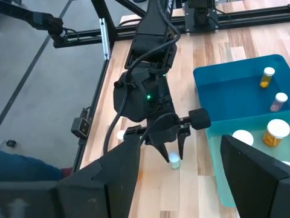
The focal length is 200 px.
| the bottle located at column 173, row 160 depth estimate (cm) | 44.6 |
